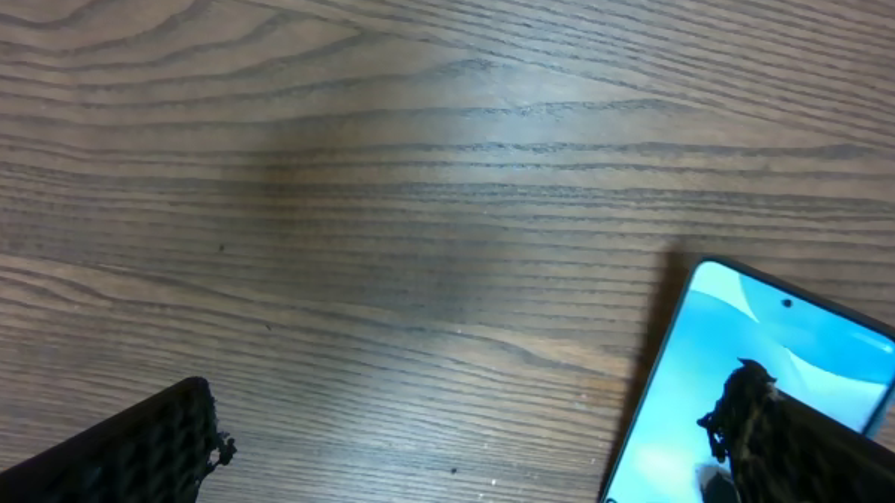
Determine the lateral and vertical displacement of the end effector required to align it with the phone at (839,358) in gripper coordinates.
6.4 in right and 2.5 in down
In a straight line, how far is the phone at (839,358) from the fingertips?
about 7.7 in
